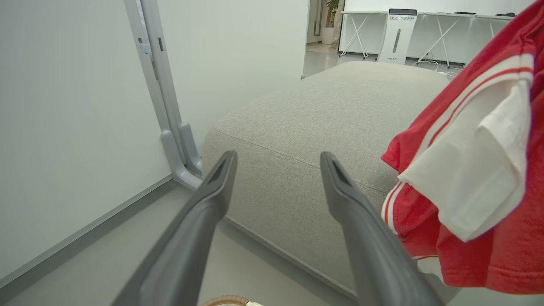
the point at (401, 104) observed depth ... 48.5 cm
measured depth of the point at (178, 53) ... 59.8 cm
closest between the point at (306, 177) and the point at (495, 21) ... the point at (306, 177)
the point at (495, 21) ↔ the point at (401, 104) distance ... 295.4 cm
